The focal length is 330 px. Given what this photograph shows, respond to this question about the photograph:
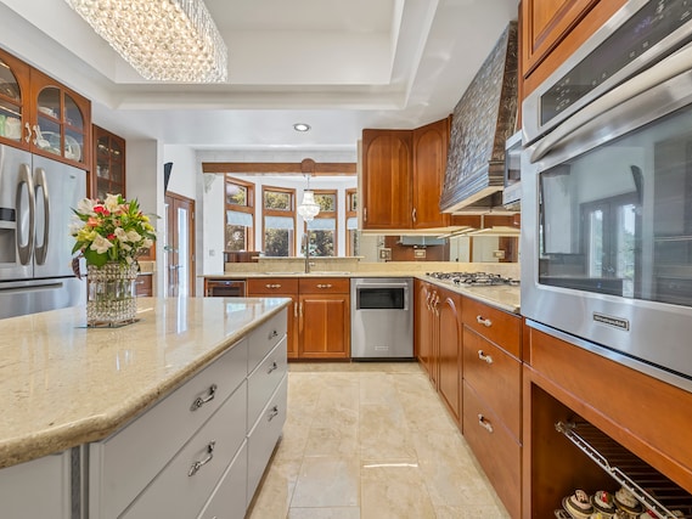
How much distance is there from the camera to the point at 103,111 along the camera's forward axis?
324cm

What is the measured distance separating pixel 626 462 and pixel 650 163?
954 mm

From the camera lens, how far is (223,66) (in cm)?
207

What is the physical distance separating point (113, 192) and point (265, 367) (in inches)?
145

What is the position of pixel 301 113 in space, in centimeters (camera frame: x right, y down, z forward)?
(-41, -137, 315)

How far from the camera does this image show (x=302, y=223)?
835 centimetres

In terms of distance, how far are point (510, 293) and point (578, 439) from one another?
74 centimetres

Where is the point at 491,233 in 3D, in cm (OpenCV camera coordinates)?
(130, -22, 289)

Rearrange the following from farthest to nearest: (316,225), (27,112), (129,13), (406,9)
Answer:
(316,225) > (27,112) > (406,9) > (129,13)

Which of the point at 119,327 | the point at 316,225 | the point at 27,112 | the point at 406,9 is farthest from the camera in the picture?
the point at 316,225

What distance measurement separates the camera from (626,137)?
0.70 m

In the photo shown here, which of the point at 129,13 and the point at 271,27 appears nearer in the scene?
the point at 129,13

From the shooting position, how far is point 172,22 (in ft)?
5.36

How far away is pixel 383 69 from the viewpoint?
282 centimetres

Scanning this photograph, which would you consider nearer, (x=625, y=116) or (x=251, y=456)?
(x=625, y=116)

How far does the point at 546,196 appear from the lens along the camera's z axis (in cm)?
104

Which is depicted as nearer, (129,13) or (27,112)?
(129,13)

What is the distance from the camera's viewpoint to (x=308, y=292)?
355cm

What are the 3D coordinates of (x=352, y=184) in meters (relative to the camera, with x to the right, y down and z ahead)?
(0.17, -1.86, 8.24)

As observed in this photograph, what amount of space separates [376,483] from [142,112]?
142 inches

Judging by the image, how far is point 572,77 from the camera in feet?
2.91

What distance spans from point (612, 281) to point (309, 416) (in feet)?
6.92

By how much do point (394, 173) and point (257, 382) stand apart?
105 inches
